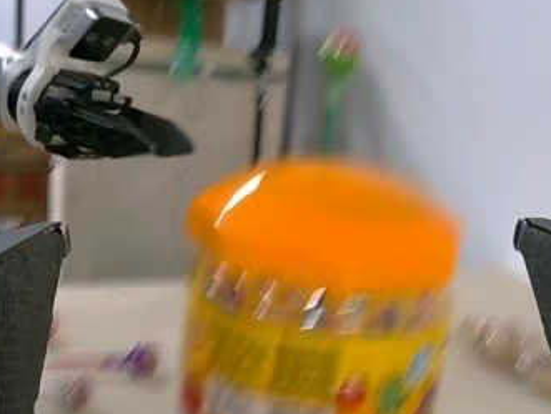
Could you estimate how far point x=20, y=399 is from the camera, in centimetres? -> 8.0 cm from the camera.
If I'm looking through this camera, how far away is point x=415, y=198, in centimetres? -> That's 34.2 cm.
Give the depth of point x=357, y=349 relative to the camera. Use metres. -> It's 0.309 m away.
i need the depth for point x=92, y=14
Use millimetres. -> Close to 459 mm.
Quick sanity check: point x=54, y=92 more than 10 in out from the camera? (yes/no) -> Yes.
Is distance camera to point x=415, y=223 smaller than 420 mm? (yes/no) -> Yes.
